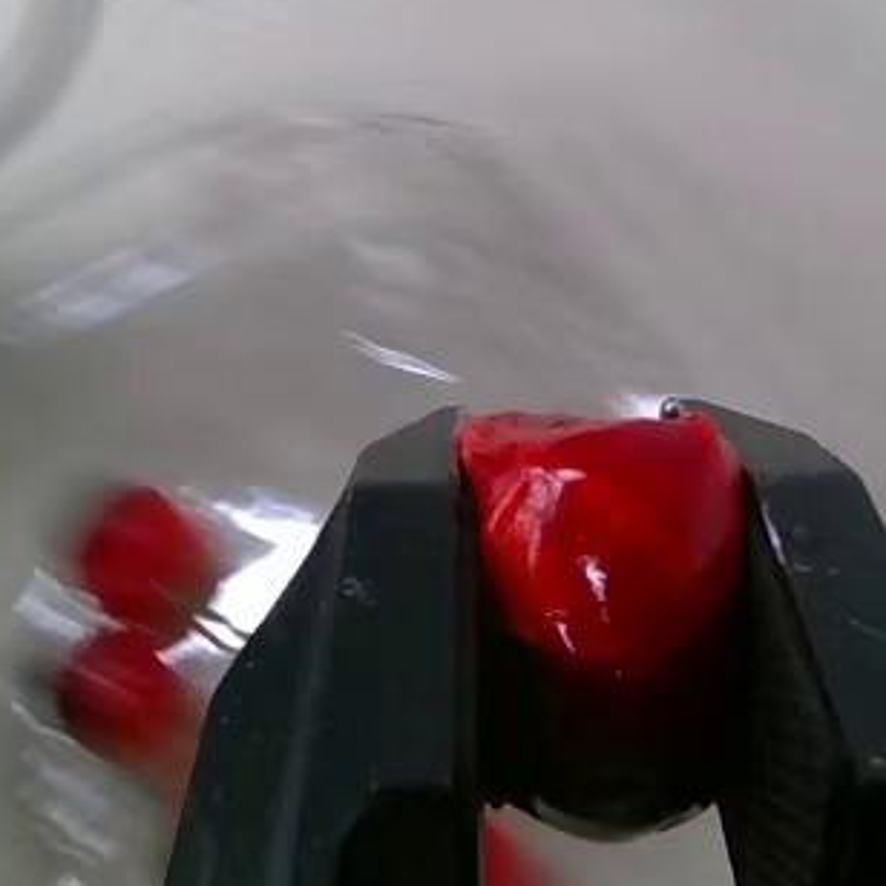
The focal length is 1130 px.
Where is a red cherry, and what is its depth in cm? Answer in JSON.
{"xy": [142, 562], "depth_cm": 24.4}
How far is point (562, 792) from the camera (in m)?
0.07
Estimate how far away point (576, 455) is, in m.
0.07
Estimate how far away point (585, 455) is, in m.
0.07
